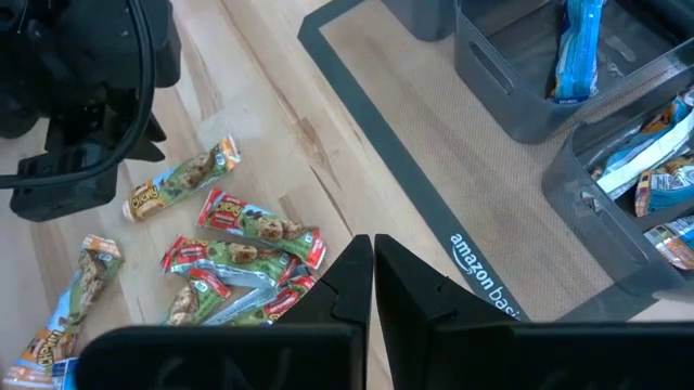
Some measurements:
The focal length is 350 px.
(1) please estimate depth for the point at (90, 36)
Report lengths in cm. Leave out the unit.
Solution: 19.8
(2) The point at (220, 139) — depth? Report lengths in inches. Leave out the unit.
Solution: 14.9
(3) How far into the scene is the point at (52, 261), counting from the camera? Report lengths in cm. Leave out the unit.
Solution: 36.5
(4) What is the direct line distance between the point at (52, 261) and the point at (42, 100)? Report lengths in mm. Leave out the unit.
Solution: 238
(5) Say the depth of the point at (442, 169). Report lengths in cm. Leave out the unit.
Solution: 32.7
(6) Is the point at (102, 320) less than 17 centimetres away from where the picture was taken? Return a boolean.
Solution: False
